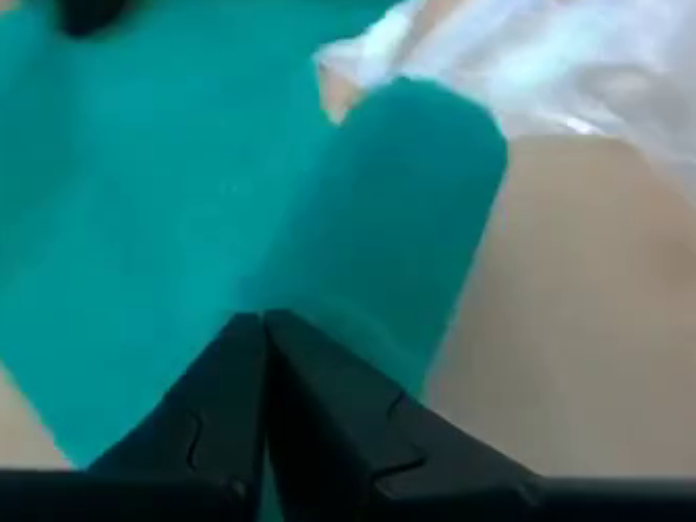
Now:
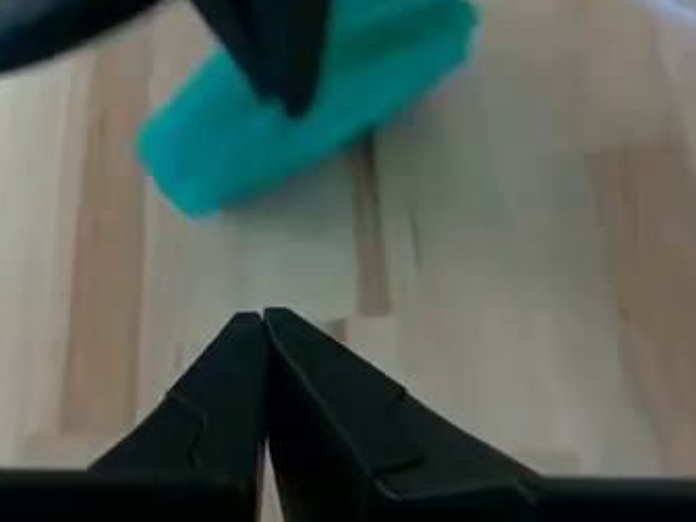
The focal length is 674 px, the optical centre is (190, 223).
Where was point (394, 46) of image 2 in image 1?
moved
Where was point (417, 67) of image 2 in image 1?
moved
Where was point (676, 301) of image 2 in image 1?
out of view
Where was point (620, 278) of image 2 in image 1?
out of view
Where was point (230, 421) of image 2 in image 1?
on the gripper
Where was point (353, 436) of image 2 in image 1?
on the gripper
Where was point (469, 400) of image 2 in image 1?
out of view
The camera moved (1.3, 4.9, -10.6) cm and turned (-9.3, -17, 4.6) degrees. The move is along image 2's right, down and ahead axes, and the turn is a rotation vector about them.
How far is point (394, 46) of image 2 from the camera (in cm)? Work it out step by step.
In image 1: it moved, so can't triangulate
Depth by eye ~ 19.4 cm
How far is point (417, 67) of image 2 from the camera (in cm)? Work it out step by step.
In image 1: it moved, so can't triangulate
Depth by eye ~ 19.8 cm
